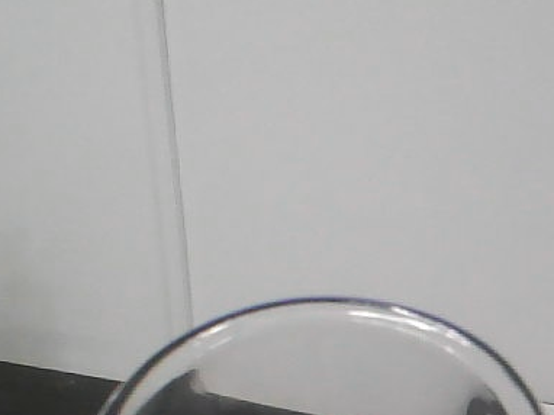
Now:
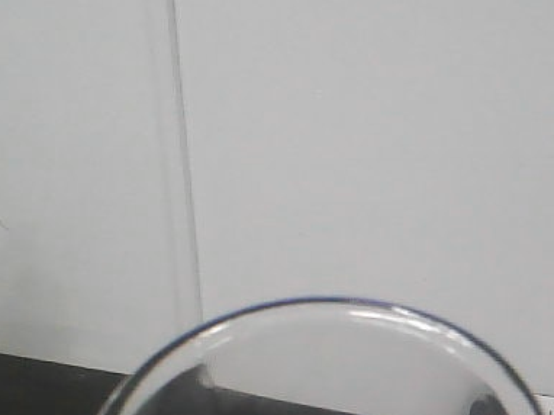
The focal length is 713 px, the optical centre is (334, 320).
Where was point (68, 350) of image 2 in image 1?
[57, 356]
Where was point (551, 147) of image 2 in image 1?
[546, 151]
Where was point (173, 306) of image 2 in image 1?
[163, 312]
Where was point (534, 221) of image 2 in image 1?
[529, 226]
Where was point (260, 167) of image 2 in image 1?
[251, 171]
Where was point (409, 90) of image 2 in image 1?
[403, 94]
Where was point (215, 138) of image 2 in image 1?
[205, 141]
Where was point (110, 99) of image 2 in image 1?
[99, 101]
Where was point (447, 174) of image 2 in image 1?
[441, 179]
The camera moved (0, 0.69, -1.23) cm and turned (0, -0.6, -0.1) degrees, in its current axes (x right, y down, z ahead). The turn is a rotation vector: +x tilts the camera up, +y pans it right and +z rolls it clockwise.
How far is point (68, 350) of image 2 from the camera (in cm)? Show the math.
Same point in image 1: (57, 356)
Lens distortion: small
Corrected for the turn = (57, 356) rotated by (0, 0.6, 0.1) degrees = (65, 355)
Parallax in y = 355 - 350 = 5 px, too small to triangulate
Estimated depth ~ 114.2 cm
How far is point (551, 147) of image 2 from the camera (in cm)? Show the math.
Same point in image 1: (546, 151)
Lens distortion: small
Corrected for the turn = (546, 151) rotated by (0, 0.6, 0.1) degrees = (554, 151)
Parallax in y = 151 - 147 = 4 px, too small to triangulate
Estimated depth ~ 77.2 cm
